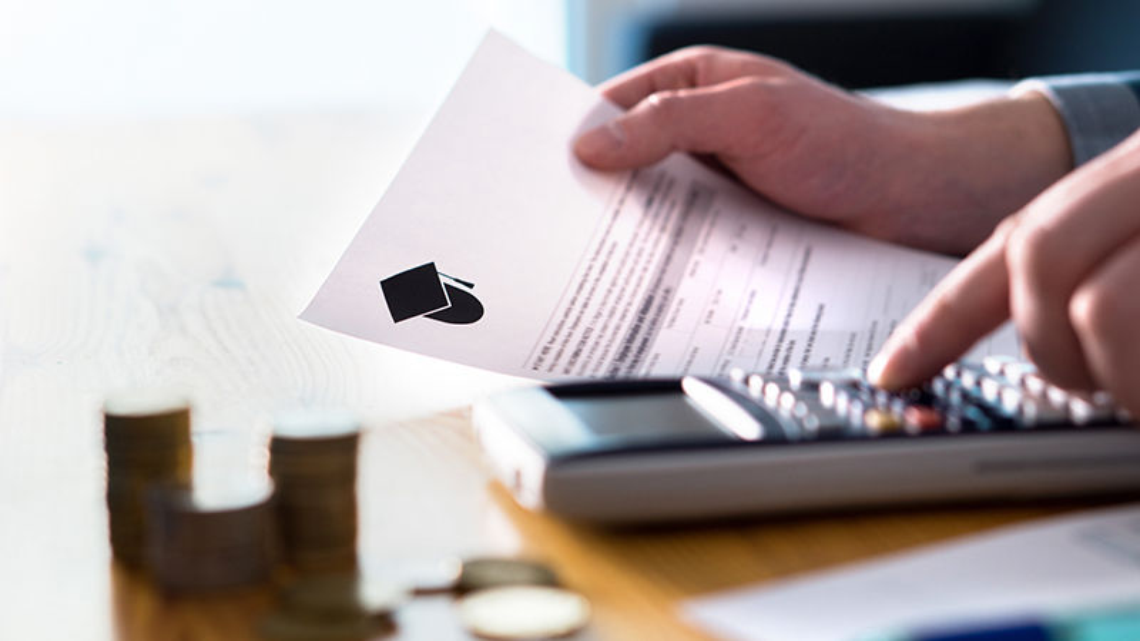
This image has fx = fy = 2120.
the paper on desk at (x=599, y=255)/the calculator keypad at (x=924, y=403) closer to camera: The calculator keypad.
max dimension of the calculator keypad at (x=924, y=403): 0.113 m.
